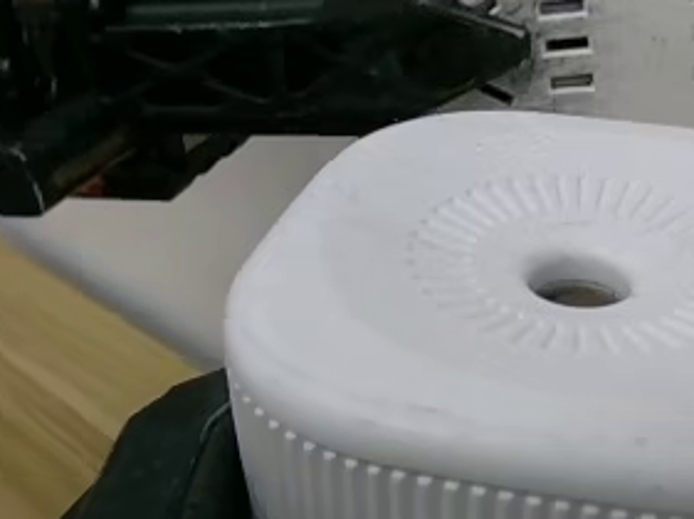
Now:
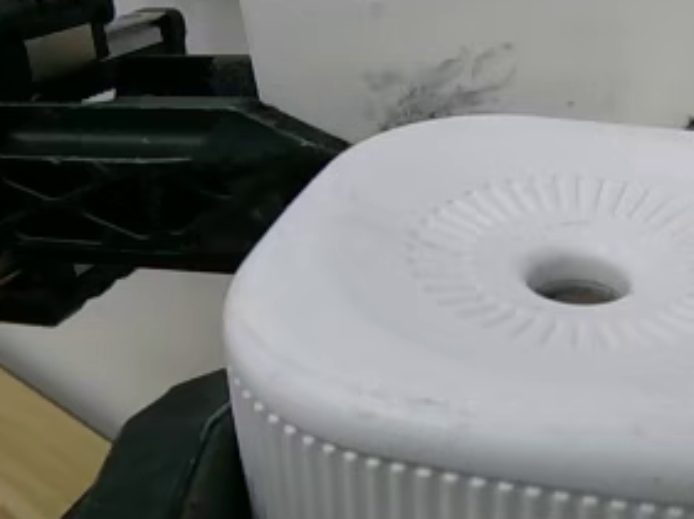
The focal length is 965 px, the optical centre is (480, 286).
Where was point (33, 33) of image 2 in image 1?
out of view
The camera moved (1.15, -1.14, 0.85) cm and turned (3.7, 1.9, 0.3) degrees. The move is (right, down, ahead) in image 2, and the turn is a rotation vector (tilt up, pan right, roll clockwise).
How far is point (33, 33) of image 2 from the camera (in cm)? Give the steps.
Same point in image 1: out of view, so can't triangulate
Depth ≈ 16.1 cm
